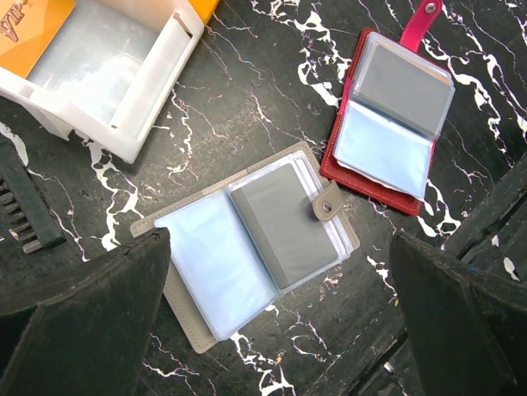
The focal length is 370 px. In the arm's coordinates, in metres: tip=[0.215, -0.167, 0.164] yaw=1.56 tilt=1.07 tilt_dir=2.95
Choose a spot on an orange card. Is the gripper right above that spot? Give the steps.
Orange card: at (8, 21)
Going straight down, the gripper lands at: (224, 245)
Error right in the picture ≈ -0.157 m
Error up in the picture ≈ 0.156 m
Picture right, in the arm's axes = (cos(yaw), sin(yaw)) = (cos(1.56), sin(1.56)) = (0.011, 1.000)
Picture up, in the arm's axes = (-sin(yaw), cos(yaw)) = (-1.000, 0.011)
Move = error right × picture right + error up × picture up = -0.157 × (0.011, 1.000) + 0.156 × (-1.000, 0.011) = (-0.158, -0.155) m
Goal = tip + move = (0.215, -0.167) + (-0.158, -0.155) = (0.057, -0.322) m
Length of the move = √((-0.158)² + (-0.155)²) = 0.221 m
Lined up (within 0.02 m)? 0.221 ≥ 0.02, so no
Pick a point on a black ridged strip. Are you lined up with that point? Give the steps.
Black ridged strip: at (17, 206)
Going straight down, the gripper lands at: (224, 245)
Error right in the picture ≈ -0.140 m
Error up in the picture ≈ 0.024 m
Picture right, in the arm's axes = (cos(yaw), sin(yaw)) = (cos(1.56), sin(1.56)) = (0.011, 1.000)
Picture up, in the arm's axes = (-sin(yaw), cos(yaw)) = (-1.000, 0.011)
Move = error right × picture right + error up × picture up = -0.140 × (0.011, 1.000) + 0.024 × (-1.000, 0.011) = (-0.026, -0.140) m
Goal = tip + move = (0.215, -0.167) + (-0.026, -0.140) = (0.189, -0.307) m
Length of the move = √((-0.026)² + (-0.140)²) = 0.142 m
Lined up (within 0.02 m)? 0.142 ≥ 0.02, so no
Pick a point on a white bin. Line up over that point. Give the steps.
White bin: at (150, 77)
Going straight down, the gripper lands at: (224, 245)
Error right in the picture ≈ -0.057 m
Error up in the picture ≈ 0.112 m
Picture right, in the arm's axes = (cos(yaw), sin(yaw)) = (cos(1.56), sin(1.56)) = (0.011, 1.000)
Picture up, in the arm's axes = (-sin(yaw), cos(yaw)) = (-1.000, 0.011)
Move = error right × picture right + error up × picture up = -0.057 × (0.011, 1.000) + 0.112 × (-1.000, 0.011) = (-0.113, -0.056) m
Goal = tip + move = (0.215, -0.167) + (-0.113, -0.056) = (0.102, -0.223) m
Length of the move = √((-0.113)² + (-0.056)²) = 0.126 m
Lined up before the move (within 0.02 m)? 0.126 ≥ 0.02, so no
